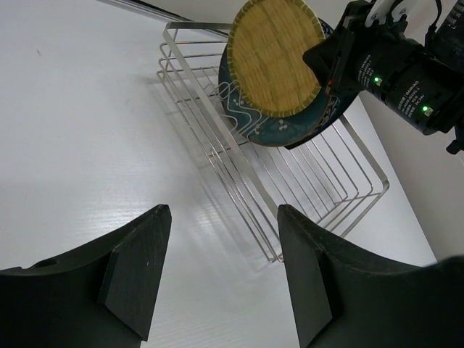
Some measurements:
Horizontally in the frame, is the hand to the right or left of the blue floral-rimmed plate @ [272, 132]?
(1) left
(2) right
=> (1)
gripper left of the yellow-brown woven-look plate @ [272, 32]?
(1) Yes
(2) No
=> (1)
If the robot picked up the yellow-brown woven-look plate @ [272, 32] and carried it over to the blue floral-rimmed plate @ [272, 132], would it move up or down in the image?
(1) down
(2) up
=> (1)
